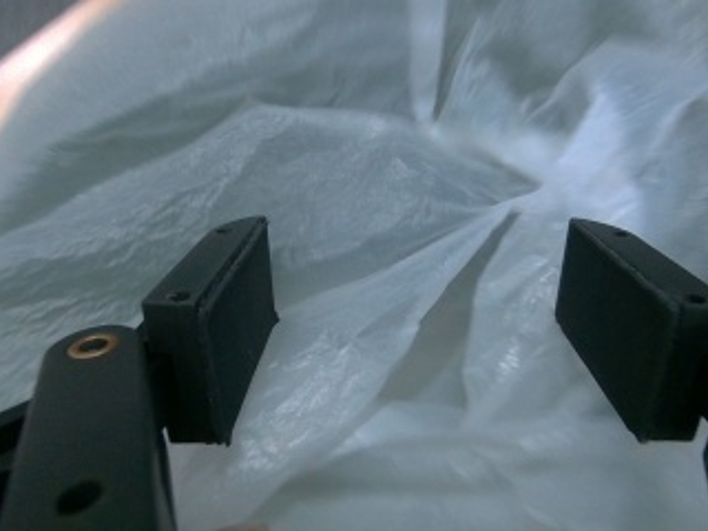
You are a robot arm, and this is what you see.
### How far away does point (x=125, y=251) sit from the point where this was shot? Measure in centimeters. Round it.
31 centimeters

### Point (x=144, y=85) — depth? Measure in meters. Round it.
0.35 meters

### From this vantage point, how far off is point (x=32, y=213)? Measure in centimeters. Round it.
32 centimeters

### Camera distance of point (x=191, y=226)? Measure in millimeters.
311 millimeters

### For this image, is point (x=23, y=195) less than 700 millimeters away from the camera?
yes

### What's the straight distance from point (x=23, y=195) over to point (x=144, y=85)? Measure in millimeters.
110 millimeters

